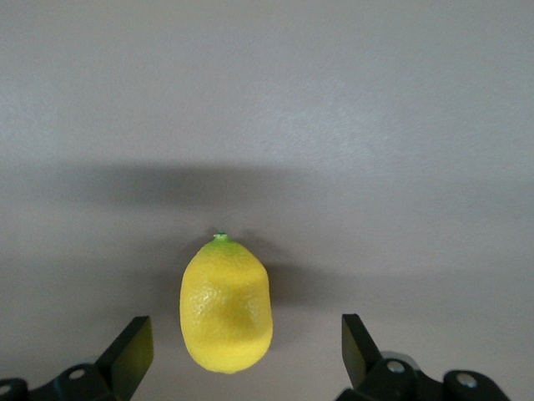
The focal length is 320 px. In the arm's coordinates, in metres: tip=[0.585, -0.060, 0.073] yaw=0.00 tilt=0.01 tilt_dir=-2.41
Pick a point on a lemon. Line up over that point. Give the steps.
Lemon: pixel (226, 305)
Going straight down, the gripper lands at: (250, 295)
Offset right in the picture ≈ -0.014 m
Offset up in the picture ≈ -0.003 m
Picture right, in the arm's axes = (cos(yaw), sin(yaw)) = (cos(0.00), sin(0.00)) = (1.000, 0.000)
Picture up, in the arm's axes = (-sin(yaw), cos(yaw)) = (0.000, 1.000)
Move = offset right × picture right + offset up × picture up = -0.014 × (1.000, 0.000) + (-0.003) × (0.000, 1.000) = (-0.014, -0.003) m
Goal = tip + move = (0.585, -0.060) + (-0.014, -0.003) = (0.571, -0.063) m
Length of the move = √((-0.014)² + (-0.003)²) = 0.014 m
Lined up to begin with (within 0.02 m)? 0.014 < 0.02, so yes
